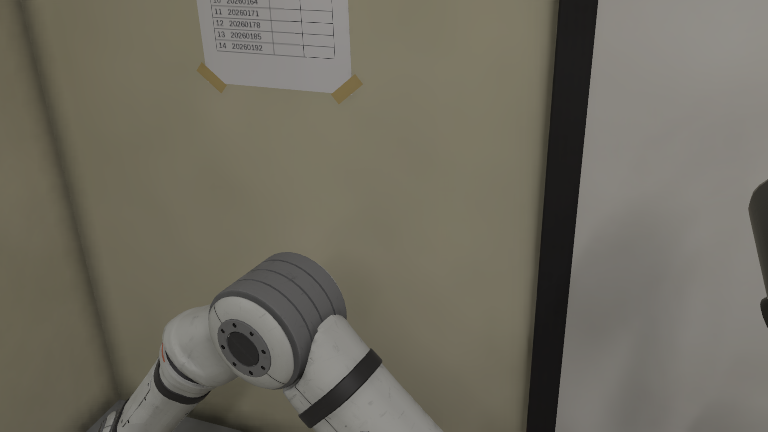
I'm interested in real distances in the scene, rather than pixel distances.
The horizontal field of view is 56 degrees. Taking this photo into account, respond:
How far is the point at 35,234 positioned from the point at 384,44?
0.631 metres

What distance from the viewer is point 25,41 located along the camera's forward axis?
1.030 m

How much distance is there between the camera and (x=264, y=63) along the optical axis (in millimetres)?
917

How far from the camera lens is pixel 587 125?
2.573 ft

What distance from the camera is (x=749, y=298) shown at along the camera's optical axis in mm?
804

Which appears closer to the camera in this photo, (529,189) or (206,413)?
(529,189)

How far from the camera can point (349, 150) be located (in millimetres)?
929

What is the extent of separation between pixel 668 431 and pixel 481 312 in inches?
11.00

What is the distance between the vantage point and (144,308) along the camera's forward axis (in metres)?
1.202

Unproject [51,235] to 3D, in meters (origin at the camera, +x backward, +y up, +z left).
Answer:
(-1.124, -0.031, 0.522)

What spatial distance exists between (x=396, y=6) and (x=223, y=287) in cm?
52.9

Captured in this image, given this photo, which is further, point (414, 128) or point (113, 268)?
point (113, 268)

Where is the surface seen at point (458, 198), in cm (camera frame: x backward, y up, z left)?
(-90.3, 2.2, -9.4)

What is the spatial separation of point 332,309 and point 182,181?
517 mm

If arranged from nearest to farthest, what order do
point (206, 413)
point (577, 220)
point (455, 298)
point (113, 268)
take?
point (577, 220) < point (455, 298) < point (113, 268) < point (206, 413)

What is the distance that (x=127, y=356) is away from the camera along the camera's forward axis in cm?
127.3

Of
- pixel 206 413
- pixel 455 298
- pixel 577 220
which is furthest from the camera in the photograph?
pixel 206 413

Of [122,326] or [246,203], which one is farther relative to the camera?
[122,326]

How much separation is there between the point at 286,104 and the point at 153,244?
36.2cm

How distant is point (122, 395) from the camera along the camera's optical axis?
132.8 cm

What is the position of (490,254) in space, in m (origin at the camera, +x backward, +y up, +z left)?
(-0.922, -0.050, -0.137)

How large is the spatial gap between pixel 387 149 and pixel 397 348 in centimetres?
31.0

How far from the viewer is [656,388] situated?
897 mm
